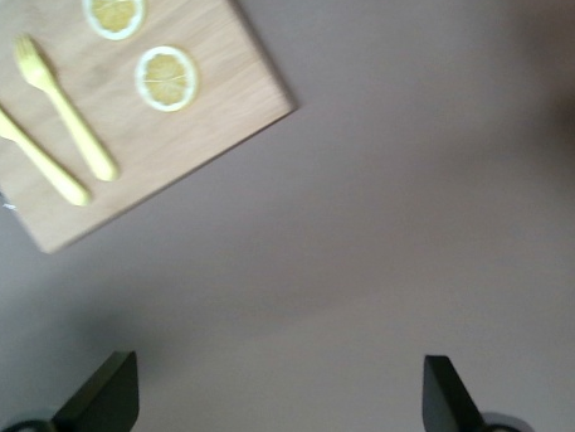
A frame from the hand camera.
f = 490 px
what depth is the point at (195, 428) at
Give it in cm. 62.5cm
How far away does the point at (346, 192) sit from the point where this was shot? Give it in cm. 46.1cm
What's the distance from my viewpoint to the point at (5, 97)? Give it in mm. 502mm
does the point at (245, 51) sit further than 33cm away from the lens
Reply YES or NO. YES
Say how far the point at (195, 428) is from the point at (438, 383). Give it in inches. 22.2in
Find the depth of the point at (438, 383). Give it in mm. 130mm
